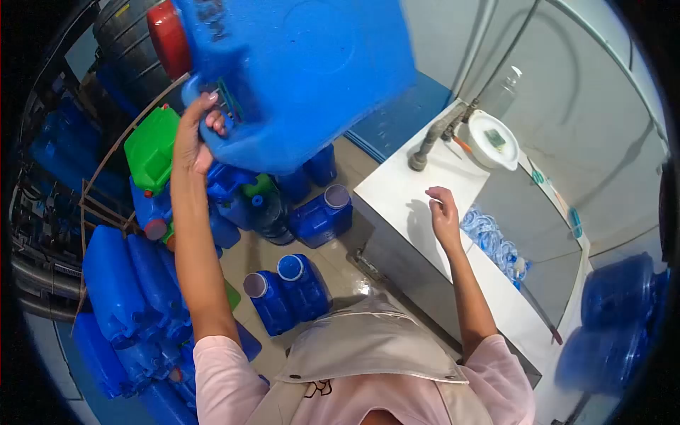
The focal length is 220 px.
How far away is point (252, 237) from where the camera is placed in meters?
1.34

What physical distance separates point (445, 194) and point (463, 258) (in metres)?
0.13

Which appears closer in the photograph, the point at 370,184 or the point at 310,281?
the point at 370,184

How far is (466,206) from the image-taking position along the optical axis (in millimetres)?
555

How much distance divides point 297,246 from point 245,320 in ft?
1.97

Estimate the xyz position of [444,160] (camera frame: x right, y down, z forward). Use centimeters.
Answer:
(30.5, -15.7, 59.9)

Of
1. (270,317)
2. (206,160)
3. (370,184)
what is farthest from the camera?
(270,317)

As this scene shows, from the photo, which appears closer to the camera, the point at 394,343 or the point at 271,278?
the point at 394,343

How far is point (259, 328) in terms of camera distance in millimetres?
1155

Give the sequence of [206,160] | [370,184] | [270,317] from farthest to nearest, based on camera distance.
[270,317], [370,184], [206,160]

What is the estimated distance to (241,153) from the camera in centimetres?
24.6

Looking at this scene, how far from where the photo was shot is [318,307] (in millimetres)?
908

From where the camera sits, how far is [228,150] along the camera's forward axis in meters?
0.24

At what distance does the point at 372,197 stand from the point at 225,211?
87.5 cm

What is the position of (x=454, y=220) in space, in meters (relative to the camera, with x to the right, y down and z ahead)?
(0.214, 0.016, 0.384)

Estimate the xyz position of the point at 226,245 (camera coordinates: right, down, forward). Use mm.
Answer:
(-750, 215, 1244)

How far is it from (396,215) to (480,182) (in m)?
0.31

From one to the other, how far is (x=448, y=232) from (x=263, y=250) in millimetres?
1201

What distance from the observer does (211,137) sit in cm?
23.1

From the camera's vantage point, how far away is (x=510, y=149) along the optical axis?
0.54m

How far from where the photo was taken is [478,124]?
21.89 inches

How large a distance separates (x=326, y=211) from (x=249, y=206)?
1.291ft

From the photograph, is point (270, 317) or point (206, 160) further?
point (270, 317)
